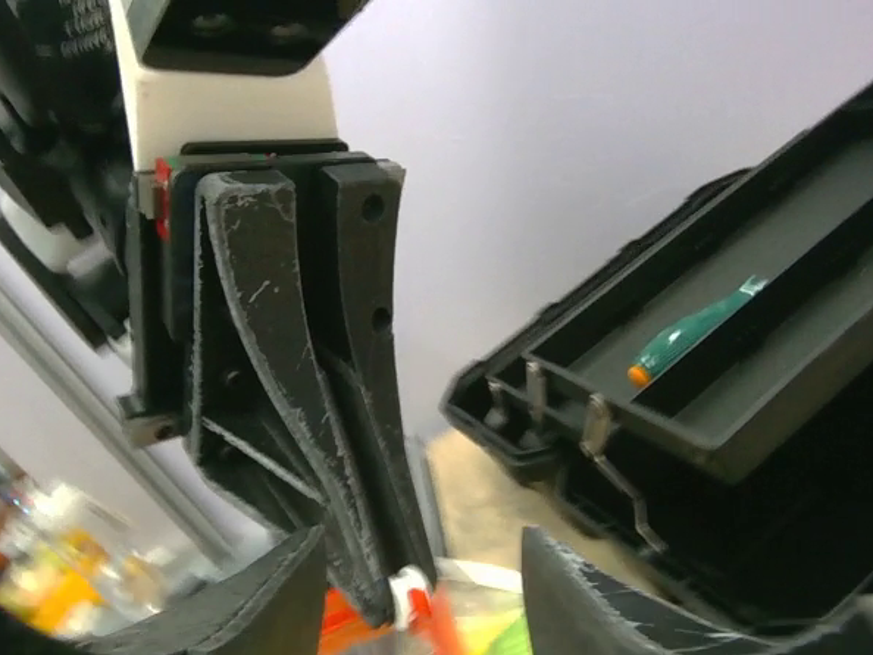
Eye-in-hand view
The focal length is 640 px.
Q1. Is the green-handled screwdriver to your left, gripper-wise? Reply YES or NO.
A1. NO.

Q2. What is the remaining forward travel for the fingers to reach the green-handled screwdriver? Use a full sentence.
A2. The forward offset of the green-handled screwdriver from the gripper's fingertips along the tool axis is 0.157 m.

